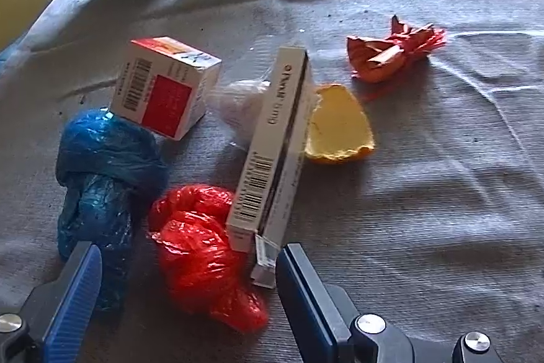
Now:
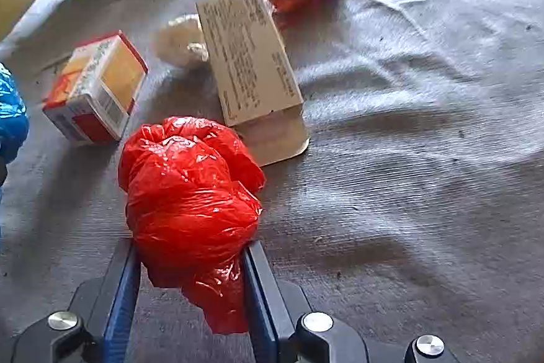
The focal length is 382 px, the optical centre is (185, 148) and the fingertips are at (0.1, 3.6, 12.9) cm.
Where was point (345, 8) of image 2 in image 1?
[435, 87]
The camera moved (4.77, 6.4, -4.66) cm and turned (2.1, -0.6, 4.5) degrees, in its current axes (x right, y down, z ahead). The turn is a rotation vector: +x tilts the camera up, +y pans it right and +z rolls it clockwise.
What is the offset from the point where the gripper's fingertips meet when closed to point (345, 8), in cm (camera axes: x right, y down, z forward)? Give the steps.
In image 1: (435, 87)
Lens distortion: too large to triangulate
Depth by eye ≈ 27.4 cm
Right of the camera ≈ 12.9 cm
Down from the camera ≈ -11.3 cm
Offset = (right, down, depth) − fingertips = (12.9, -11.3, 27.4) − (0.1, 3.6, 12.9) = (12.8, -14.9, 14.5) cm
Is that point where the fingertips would close? no
